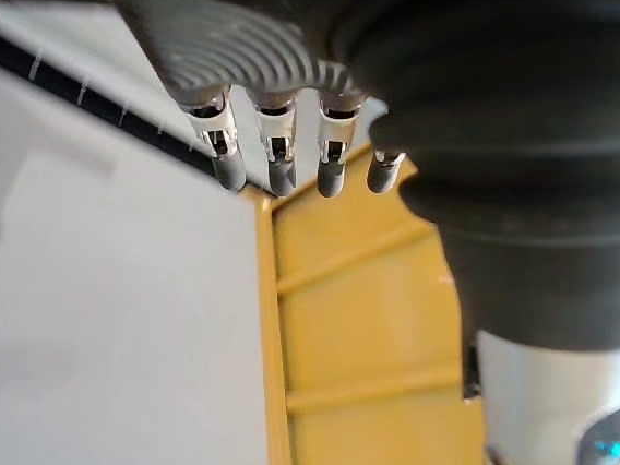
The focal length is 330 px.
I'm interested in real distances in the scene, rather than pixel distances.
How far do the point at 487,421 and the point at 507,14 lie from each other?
0.067 metres

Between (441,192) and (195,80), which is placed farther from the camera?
(195,80)

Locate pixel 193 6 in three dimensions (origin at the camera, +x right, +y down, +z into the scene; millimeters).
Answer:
(-22, -44, 65)

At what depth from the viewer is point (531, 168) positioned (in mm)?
46

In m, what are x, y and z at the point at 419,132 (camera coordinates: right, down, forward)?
(0.018, -0.016, 0.054)

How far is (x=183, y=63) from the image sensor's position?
8.9 centimetres

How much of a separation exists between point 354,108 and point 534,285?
0.090 meters

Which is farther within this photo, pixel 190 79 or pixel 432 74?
pixel 190 79

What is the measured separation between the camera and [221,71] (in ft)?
0.297

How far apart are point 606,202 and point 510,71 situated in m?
0.022

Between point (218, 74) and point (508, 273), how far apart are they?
8.5 centimetres

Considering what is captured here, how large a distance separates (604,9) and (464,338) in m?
0.054

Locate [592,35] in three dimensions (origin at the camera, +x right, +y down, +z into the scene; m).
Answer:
(0.037, -0.026, 0.042)

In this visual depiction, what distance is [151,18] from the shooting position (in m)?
0.070

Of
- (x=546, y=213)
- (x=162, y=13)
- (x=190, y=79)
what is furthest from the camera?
(x=190, y=79)

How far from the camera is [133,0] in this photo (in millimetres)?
65

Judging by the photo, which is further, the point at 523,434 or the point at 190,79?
the point at 190,79

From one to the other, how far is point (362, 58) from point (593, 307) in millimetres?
55

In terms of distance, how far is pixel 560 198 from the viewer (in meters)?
0.044

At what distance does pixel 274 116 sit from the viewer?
5.38 inches

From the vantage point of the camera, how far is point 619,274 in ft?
0.144

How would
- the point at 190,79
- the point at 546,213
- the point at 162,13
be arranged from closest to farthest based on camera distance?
the point at 546,213 < the point at 162,13 < the point at 190,79

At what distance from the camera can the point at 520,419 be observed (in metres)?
0.053
